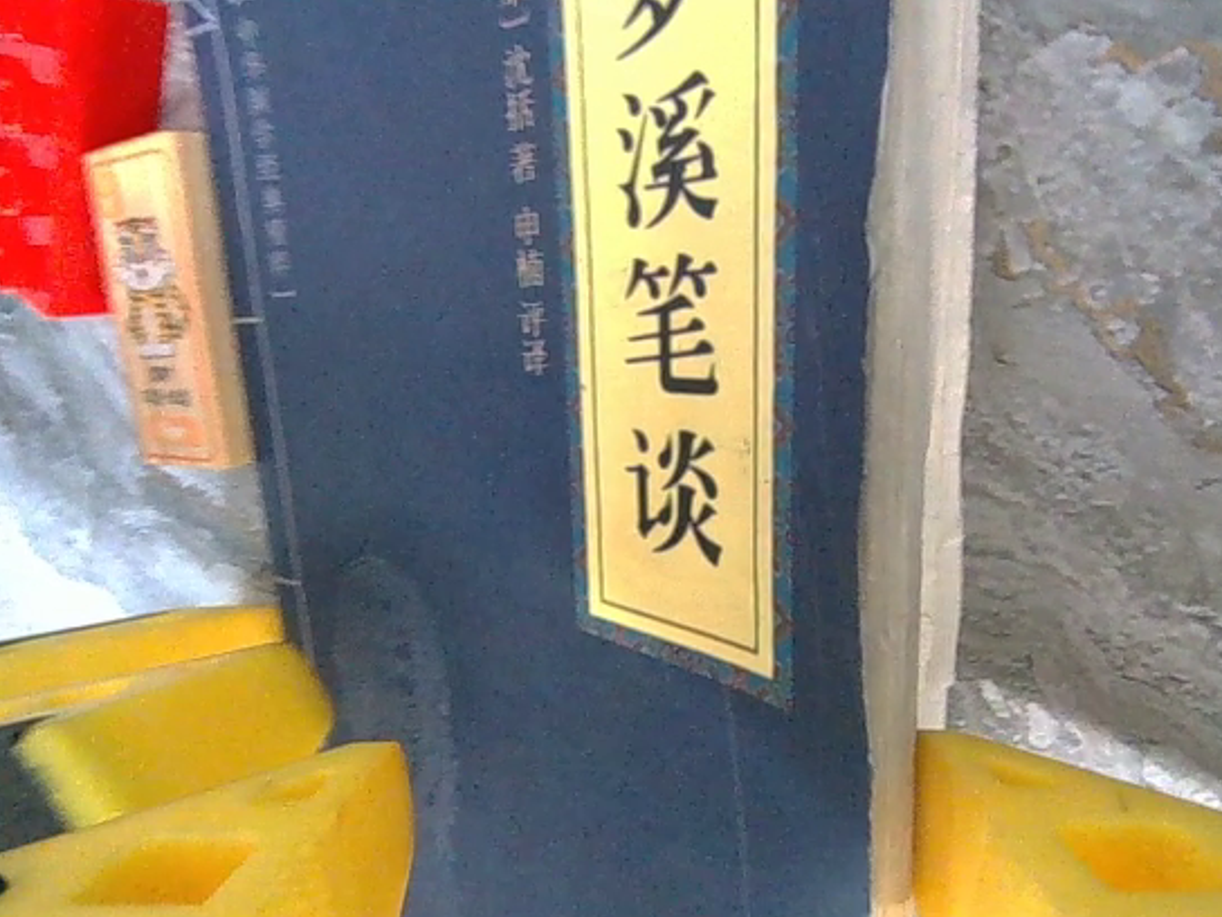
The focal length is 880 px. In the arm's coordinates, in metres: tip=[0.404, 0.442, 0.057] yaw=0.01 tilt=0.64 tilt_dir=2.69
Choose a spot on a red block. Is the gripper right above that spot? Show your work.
Red block: at (48, 122)
Going straight down, the gripper lands at: (747, 703)
Error right in the image ≈ -0.137 m
Error up in the image ≈ 0.085 m
Image right, in the arm's axes = (cos(yaw), sin(yaw)) = (cos(0.01), sin(0.01)) = (1.000, 0.010)
Image up, in the arm's axes = (-sin(yaw), cos(yaw)) = (-0.010, 1.000)
Move = error right · image right + error up · image up = -0.137 · (1.000, 0.010) + 0.085 · (-0.010, 1.000) = (-0.138, 0.084) m
New position = tip + move = (0.404, 0.442) + (-0.138, 0.084) = (0.266, 0.526) m
Distance to move = √((-0.138)² + 0.084²) = 0.162 m
Lined up (within 0.02 m)? 0.162 ≥ 0.02, so no
